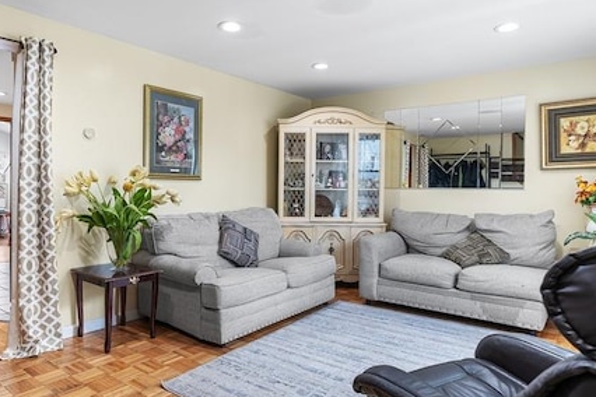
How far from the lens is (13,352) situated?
259 centimetres

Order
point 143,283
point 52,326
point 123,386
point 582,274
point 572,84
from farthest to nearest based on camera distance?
point 572,84
point 143,283
point 52,326
point 123,386
point 582,274

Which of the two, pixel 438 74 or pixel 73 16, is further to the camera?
pixel 438 74

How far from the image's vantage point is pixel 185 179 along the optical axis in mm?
3901

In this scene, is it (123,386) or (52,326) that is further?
(52,326)

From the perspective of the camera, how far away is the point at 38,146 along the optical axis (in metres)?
2.67

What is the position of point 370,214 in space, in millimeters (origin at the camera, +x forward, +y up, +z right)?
(4830, -179, 795)

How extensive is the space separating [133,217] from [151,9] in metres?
1.44

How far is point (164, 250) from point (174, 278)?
30cm

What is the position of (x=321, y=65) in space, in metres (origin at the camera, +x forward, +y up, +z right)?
(4.05, 1.30, 0.21)

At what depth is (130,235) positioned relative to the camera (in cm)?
296

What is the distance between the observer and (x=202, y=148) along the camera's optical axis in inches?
160

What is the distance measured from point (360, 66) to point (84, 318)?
3.30 meters

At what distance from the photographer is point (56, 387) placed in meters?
2.24

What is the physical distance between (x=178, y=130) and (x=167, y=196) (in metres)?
0.81

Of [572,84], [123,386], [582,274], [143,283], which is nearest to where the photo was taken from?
[582,274]

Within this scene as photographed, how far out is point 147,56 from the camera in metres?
3.51

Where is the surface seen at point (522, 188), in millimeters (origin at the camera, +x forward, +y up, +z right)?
(4268, 106, 2154)

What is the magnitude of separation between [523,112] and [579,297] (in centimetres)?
375

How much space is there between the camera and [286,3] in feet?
8.72

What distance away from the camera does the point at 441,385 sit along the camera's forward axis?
5.25 feet

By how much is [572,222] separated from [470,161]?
1.05 metres

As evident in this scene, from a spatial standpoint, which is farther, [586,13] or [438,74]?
[438,74]
